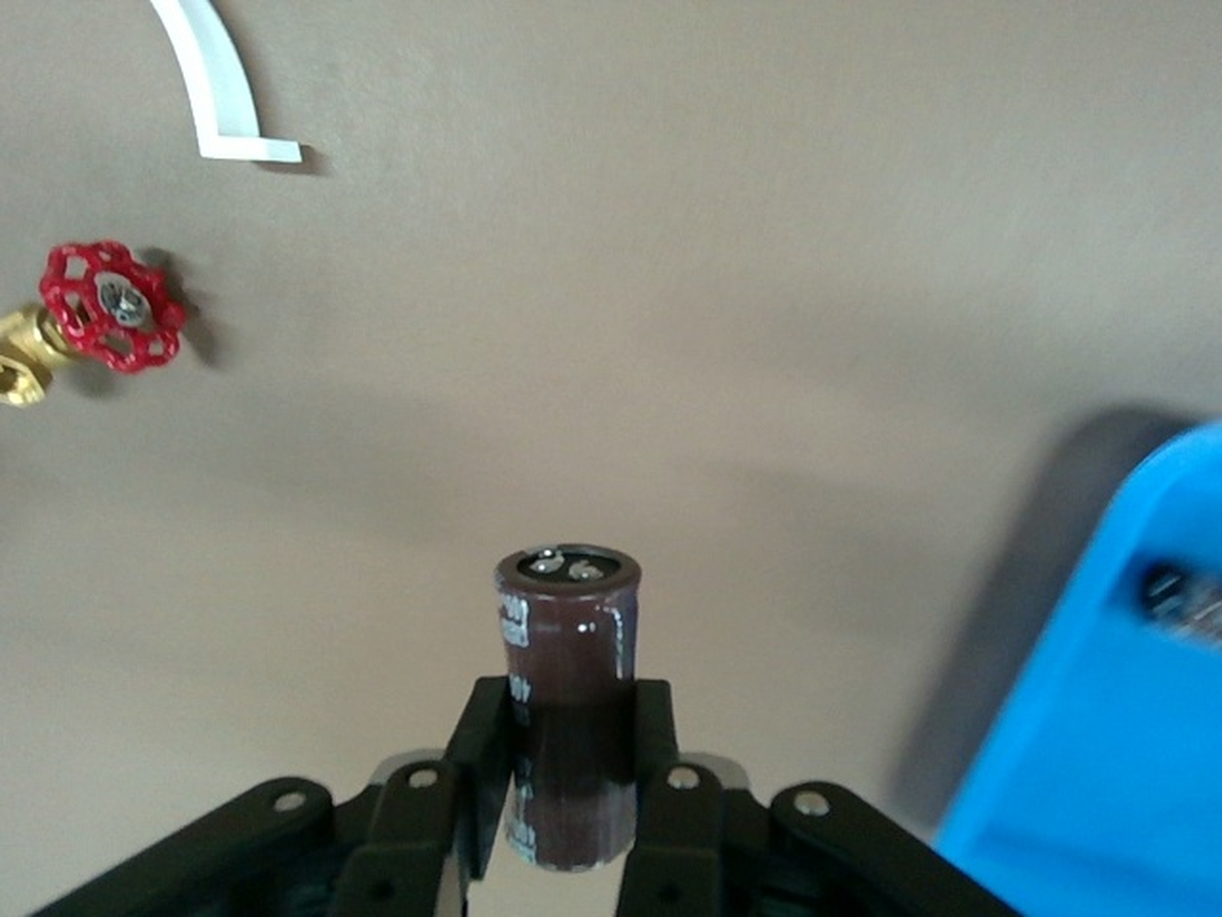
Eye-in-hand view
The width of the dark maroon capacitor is 23 mm.
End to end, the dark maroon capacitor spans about 66 mm.
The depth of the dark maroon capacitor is 139 mm.
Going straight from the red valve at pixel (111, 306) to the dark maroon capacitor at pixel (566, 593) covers 235 mm.
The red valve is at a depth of 270 mm.
